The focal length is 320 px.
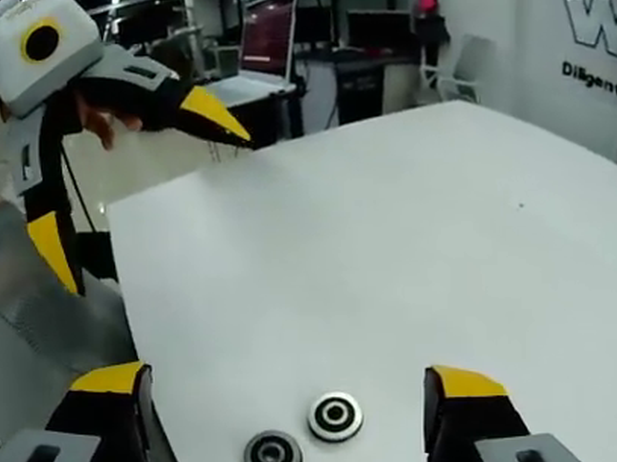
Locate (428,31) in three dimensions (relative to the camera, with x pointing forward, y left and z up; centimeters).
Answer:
(195.5, -93.2, 148.3)

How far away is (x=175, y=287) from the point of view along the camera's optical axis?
1.172 ft

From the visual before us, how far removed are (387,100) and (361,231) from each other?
6.956 ft

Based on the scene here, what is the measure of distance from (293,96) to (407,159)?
386 millimetres

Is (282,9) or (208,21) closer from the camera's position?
(282,9)

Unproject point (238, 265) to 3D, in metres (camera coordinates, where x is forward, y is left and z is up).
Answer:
(0.387, 0.085, -0.044)

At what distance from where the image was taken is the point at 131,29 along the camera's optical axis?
2.589 meters

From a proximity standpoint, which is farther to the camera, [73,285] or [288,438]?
[288,438]

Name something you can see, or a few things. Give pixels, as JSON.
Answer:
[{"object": "wall lettering", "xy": [595, 21]}]

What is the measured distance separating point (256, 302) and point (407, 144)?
1.678ft

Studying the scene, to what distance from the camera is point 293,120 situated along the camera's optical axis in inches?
33.80

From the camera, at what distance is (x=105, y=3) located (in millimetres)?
3309

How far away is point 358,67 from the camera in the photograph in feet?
6.540

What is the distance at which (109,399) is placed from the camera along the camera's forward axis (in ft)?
0.231

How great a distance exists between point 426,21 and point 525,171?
202.5 cm

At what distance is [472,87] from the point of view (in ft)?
6.259

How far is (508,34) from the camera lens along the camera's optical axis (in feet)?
5.130

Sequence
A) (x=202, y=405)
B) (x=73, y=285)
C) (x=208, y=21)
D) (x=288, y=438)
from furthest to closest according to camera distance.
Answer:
(x=208, y=21) > (x=202, y=405) > (x=288, y=438) > (x=73, y=285)
